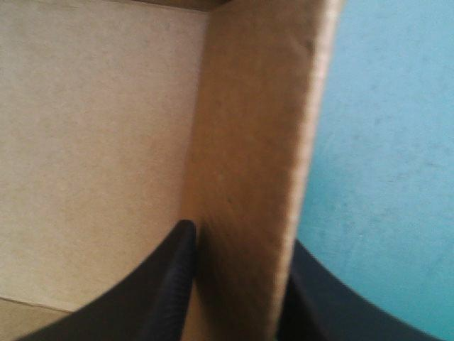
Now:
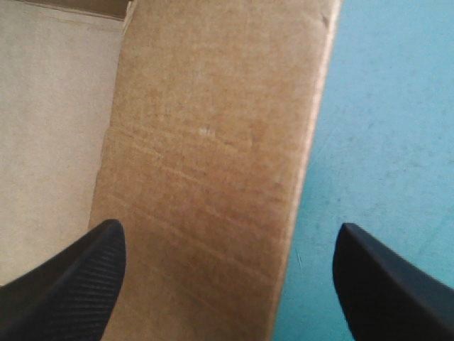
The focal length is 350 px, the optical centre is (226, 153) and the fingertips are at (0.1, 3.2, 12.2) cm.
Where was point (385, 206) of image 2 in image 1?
[397, 211]
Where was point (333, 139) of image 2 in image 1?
[335, 138]
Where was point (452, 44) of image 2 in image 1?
out of view
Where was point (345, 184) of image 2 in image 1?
[351, 187]
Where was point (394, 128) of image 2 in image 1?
[404, 124]
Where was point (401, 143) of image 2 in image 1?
[413, 140]
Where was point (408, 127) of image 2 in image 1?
[420, 122]
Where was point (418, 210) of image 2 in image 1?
[435, 215]
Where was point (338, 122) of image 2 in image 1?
[340, 119]
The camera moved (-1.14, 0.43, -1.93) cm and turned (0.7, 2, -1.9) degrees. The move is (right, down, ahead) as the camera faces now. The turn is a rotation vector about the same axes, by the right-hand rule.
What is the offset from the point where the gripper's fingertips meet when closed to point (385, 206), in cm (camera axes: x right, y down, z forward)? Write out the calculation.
In image 1: (397, 211)
Lens distortion: small
With the camera's turn undone = (397, 211) rotated by (-0.7, -2, 1.9) degrees = (380, 220)
Parallax in y = 220 - 206 = 14 px
Pixels from centre = 220 - 153 = 67 px
Depth = (focal length * move down - pixels from centre * move ahead) / parallax = (350 * 0.43 - 67 * (-1.93)) / 14 = (150.5 - (-129.31)) / 14 = 279.81 / 14 = 20.0 cm
Right of the camera = (x - centre x) * depth / focal length = (385 - 226) * 20.0 / 350 = 9.1 cm
Down from the camera = (y - centre y) * depth / focal length = (206 - 153) * 20.0 / 350 = 3.0 cm
Offset = (right, down, depth) - fingertips = (9.1, 3.0, 20.0) - (0.1, 3.2, 12.2) = (9.0, -0.2, 7.8) cm
Between the fingers? no
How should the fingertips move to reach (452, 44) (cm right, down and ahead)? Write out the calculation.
In image 1: out of view, so can't triangulate
Depth ≈ 19.7 cm
Right of the camera = (x - centre x) * depth / focal length = (452 - 226) * 19.7 / 350 = 12.7 cm
Down from the camera = (y - centre y) * depth / focal length = (44 - 153) * 19.7 / 350 = -6.1 cm
Offset = (right, down, depth) - fingertips = (12.7, -6.1, 19.7) - (0.1, 3.2, 12.2) = (12.6, -9.3, 7.5) cm
Between the fingers? no
